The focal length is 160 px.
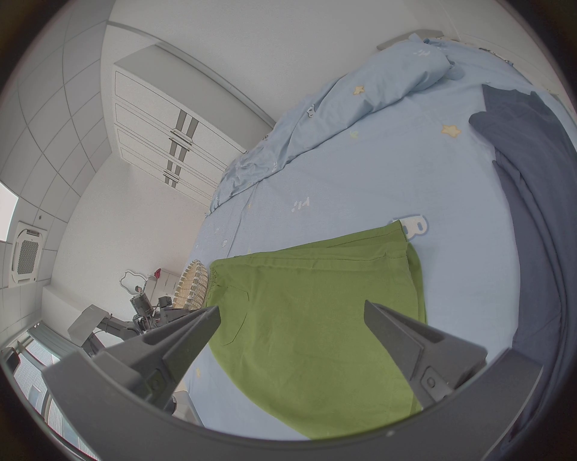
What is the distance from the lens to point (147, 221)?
2486 mm

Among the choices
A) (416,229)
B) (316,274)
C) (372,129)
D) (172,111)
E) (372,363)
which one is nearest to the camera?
(372,363)

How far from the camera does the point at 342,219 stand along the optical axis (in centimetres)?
25.4

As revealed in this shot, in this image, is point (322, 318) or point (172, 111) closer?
point (322, 318)

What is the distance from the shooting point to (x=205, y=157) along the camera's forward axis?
134.6cm

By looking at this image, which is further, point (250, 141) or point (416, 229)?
point (250, 141)

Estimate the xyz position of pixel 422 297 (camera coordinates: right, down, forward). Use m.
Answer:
(0.144, 0.071, 0.126)

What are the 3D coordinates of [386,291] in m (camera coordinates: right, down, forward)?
(0.115, 0.070, 0.156)

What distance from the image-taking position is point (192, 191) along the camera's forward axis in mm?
2015

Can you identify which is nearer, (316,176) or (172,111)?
(316,176)

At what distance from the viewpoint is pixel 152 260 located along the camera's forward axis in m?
2.534

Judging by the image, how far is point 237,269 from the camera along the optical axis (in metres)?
0.356

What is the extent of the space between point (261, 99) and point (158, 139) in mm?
1114

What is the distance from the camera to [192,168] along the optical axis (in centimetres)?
153.3

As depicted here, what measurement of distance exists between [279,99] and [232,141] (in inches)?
23.67

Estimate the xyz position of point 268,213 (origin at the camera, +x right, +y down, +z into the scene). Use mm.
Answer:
(-57, -53, 456)

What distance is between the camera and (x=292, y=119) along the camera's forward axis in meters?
0.542

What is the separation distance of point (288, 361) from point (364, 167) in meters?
0.342

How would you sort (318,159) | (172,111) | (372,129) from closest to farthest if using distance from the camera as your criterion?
(372,129) < (318,159) < (172,111)

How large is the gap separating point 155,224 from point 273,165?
10.997 feet

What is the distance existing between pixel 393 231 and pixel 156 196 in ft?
11.264

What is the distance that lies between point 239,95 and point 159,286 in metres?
3.449

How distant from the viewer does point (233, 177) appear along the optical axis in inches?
32.60
